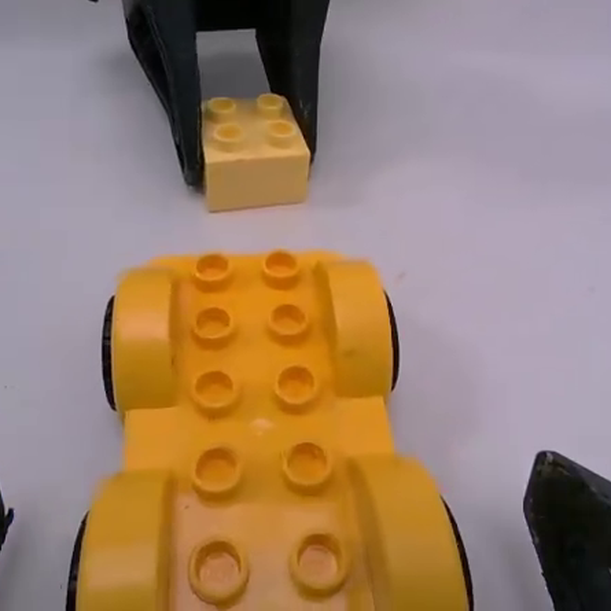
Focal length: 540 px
**Question:** You're looking through the wrist camera. How would you move to aim straight at the pale yellow block seen at (257, 157)?
A) 0.2 centimetres left, 3.7 centimetres down
B) 0.2 centimetres left, 3.7 centimetres up
**Answer:** B) 0.2 centimetres left, 3.7 centimetres up

**Question:** If the end effector travels 20 centimetres straight along where it's pointed, does it stop short of the pale yellow block seen at (257, 157)?
A) No
B) Yes
**Answer:** A) No

